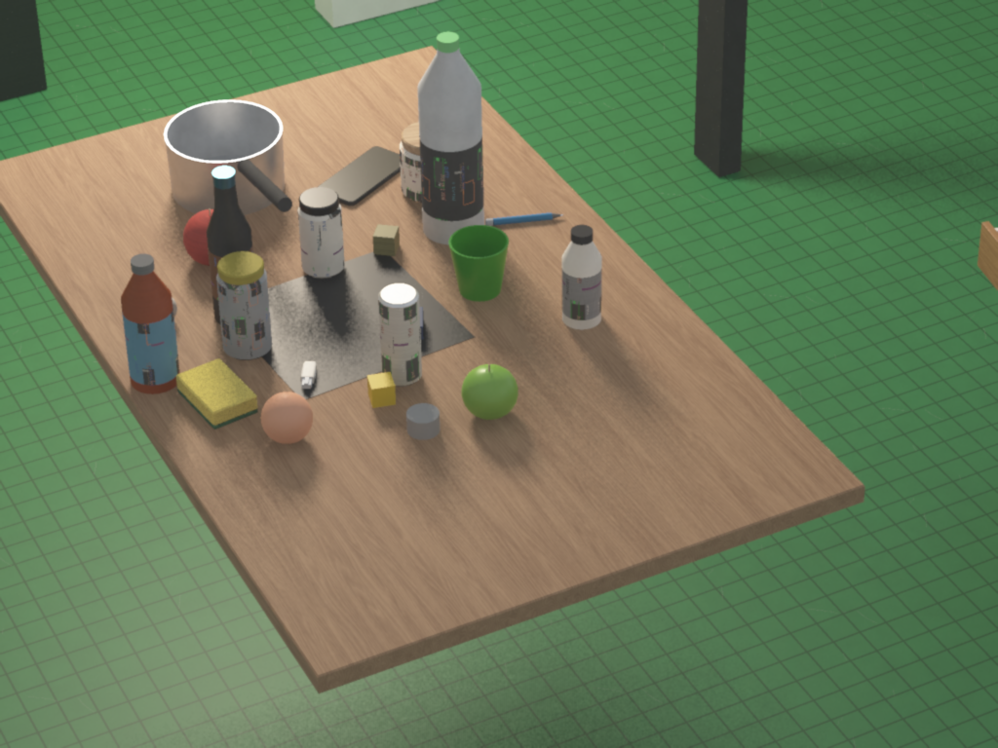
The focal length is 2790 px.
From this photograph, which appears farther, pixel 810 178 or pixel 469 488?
pixel 810 178

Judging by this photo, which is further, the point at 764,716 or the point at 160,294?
the point at 764,716

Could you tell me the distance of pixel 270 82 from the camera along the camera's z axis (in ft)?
19.077

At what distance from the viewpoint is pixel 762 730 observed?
424.4 centimetres

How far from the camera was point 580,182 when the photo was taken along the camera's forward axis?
5486 millimetres

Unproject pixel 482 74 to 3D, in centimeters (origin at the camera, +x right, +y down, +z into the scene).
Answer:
(-3.4, -62.7, 582.6)

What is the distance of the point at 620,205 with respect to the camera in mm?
5419

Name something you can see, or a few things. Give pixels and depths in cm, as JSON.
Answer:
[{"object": "pen", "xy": [521, 218], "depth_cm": 397.6}, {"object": "bottle", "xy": [582, 280], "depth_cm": 372.3}]

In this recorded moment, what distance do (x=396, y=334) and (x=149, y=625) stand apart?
104.6 cm

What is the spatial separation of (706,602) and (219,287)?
1.179 meters

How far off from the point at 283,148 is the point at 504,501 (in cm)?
80.6

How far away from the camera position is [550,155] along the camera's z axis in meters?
5.568

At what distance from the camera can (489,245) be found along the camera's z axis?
3.843 meters

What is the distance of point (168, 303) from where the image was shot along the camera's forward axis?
11.828ft

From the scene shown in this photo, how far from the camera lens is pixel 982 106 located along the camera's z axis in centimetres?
569.1

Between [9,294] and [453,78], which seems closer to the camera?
[453,78]

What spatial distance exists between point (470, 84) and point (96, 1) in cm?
247.9

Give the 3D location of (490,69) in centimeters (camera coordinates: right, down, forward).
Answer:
(-1.7, -63.9, 584.2)
